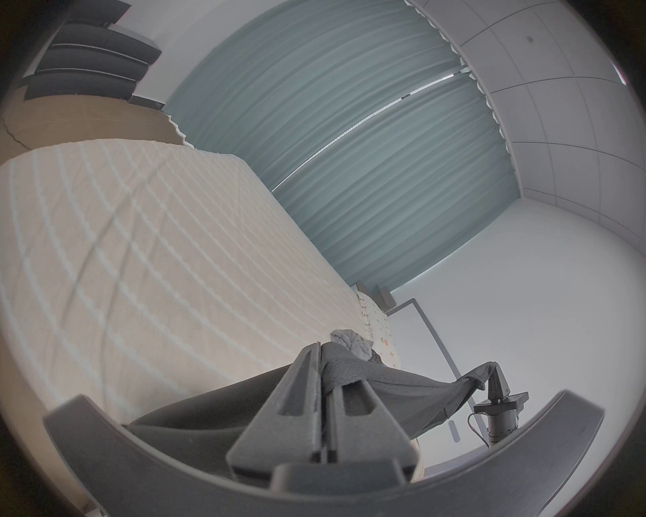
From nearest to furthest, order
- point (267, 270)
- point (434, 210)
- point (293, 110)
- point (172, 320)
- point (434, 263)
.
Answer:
point (172, 320), point (267, 270), point (293, 110), point (434, 210), point (434, 263)

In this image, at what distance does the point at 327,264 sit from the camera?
143.3cm

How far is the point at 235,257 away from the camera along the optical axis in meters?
0.540

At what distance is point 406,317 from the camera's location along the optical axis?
5.126ft

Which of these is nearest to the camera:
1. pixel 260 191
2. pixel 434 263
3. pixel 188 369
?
pixel 188 369

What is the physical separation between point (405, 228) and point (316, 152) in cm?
114.4

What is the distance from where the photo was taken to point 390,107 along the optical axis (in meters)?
1.183

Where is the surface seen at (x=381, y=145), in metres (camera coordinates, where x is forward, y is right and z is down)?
(1.346, 0.530, -1.001)

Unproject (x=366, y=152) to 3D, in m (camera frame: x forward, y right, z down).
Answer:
(1.376, 0.395, -0.938)

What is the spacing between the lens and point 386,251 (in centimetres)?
179.0

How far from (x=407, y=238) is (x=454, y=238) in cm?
62.3

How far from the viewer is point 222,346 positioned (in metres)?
0.332

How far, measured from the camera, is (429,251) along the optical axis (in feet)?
5.852

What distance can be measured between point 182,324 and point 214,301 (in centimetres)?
10.4

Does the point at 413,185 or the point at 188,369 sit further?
the point at 413,185

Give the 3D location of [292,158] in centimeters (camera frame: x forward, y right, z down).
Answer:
(141.0, -25.8, -88.2)

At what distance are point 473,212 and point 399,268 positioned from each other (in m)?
1.095

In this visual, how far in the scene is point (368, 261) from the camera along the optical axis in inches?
72.42

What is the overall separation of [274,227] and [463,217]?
1.983 meters

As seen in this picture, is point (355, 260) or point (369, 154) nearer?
point (369, 154)

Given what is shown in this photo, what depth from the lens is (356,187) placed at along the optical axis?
1519mm

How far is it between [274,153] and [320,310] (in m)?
1.378

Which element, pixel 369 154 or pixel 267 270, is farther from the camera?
pixel 369 154
